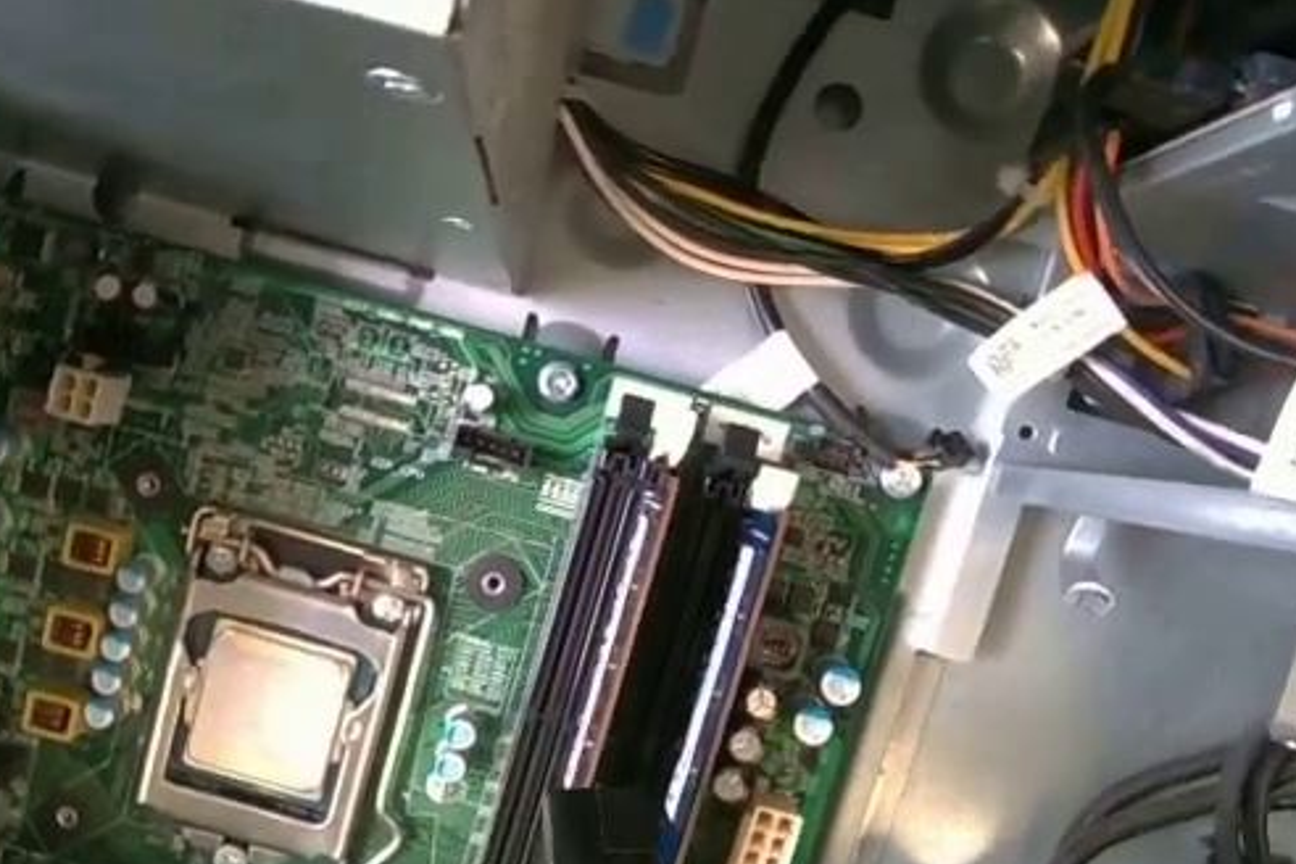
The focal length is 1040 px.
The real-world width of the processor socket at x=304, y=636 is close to 50 millimetres.
